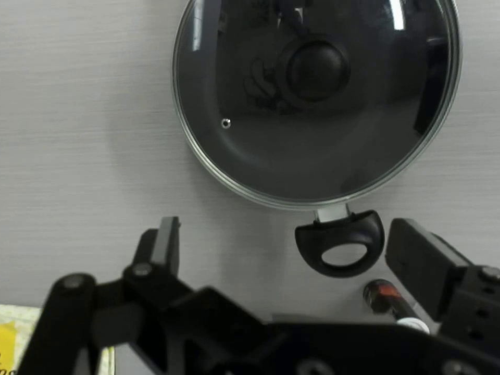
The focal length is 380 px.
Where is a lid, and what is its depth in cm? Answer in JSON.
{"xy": [303, 157], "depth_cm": 43.1}
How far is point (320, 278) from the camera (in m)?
0.497
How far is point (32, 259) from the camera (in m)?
0.545
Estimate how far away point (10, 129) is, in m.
0.503
